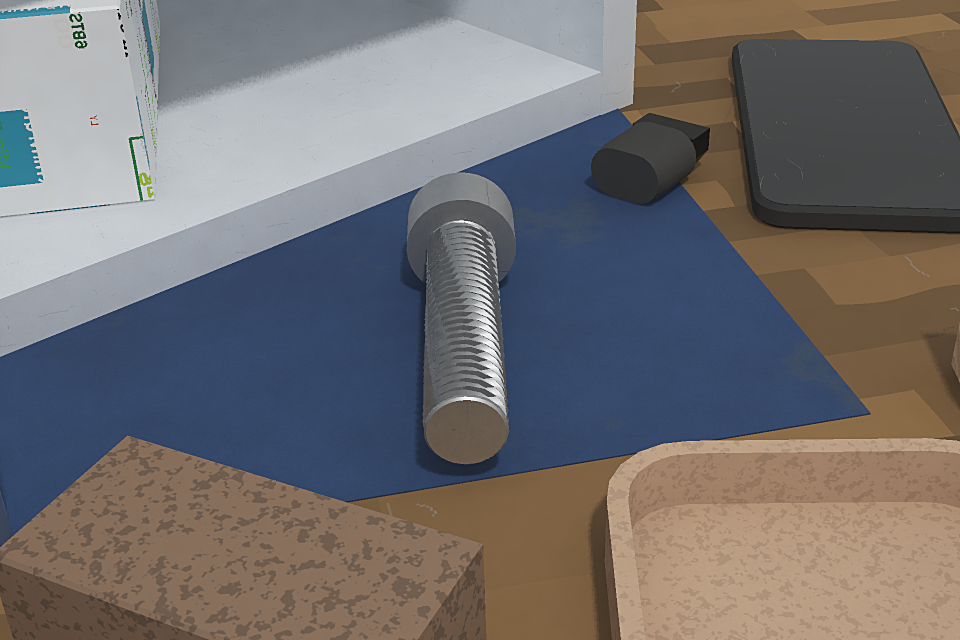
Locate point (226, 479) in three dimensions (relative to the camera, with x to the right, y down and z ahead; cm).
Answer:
(-5.0, 3.1, 25.1)

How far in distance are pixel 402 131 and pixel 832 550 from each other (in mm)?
217

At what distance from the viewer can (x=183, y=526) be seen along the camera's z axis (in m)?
0.24

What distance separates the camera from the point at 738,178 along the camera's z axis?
429 millimetres

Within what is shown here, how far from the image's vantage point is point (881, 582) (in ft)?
0.86

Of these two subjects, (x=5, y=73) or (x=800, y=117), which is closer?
(x=5, y=73)

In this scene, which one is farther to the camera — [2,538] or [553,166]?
[553,166]

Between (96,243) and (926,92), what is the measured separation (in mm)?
298

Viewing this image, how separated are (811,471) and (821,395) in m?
0.05

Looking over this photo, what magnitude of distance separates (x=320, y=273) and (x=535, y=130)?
0.374ft

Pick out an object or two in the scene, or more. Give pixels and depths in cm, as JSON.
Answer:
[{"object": "plug", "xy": [649, 158], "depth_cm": 40.5}, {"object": "phone", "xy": [846, 136], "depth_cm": 43.6}]

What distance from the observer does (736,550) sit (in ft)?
0.89

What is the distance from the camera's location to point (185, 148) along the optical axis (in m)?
0.42

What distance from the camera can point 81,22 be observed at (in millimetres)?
356

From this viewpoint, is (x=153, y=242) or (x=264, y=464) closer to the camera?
(x=264, y=464)

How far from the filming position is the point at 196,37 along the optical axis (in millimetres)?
511

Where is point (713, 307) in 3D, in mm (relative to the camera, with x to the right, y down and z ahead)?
(66, -4, 360)

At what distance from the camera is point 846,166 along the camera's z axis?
1.365 ft
